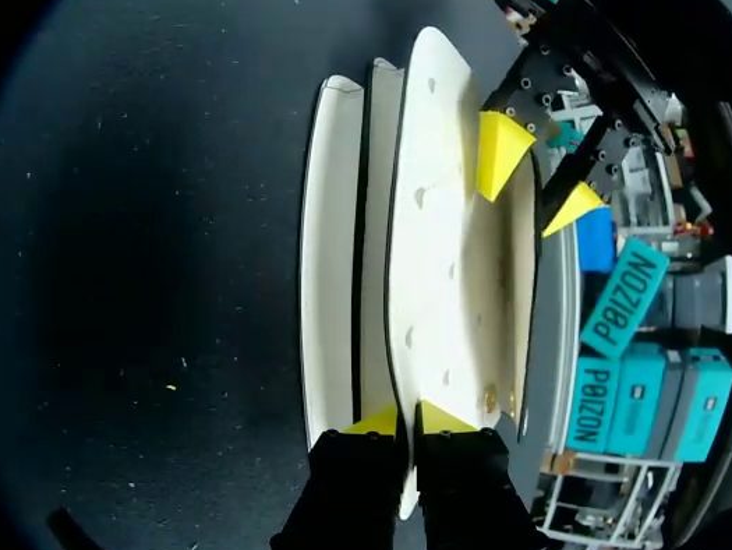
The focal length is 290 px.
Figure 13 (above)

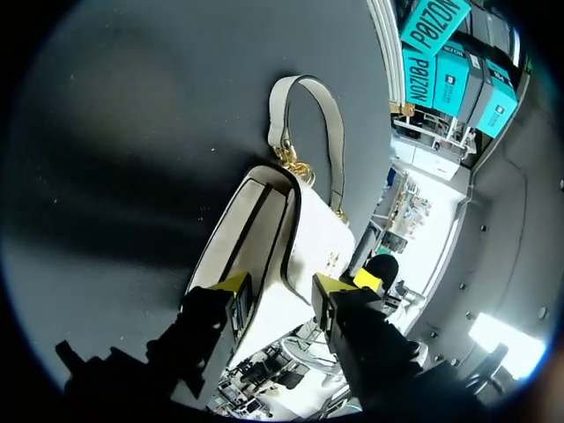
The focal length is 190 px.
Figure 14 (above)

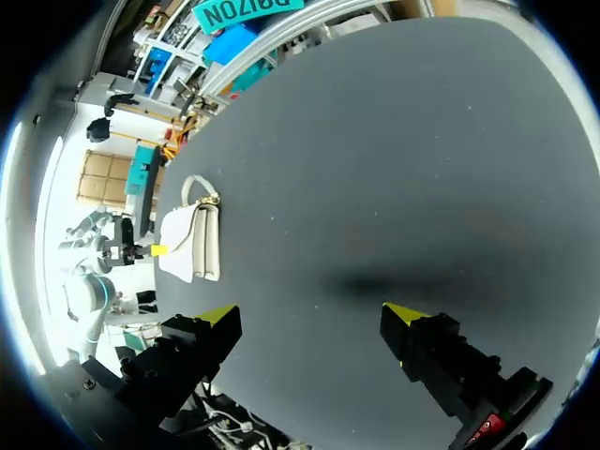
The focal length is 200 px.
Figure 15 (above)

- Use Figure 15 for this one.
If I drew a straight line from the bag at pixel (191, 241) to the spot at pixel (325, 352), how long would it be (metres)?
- The distance is about 0.257 meters.
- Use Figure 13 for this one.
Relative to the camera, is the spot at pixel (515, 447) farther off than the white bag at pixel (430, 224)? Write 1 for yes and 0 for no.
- 1
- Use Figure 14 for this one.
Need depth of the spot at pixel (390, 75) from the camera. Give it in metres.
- 0.544 meters.
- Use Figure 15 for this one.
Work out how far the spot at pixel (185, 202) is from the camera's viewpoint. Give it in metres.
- 0.429 meters from the camera.
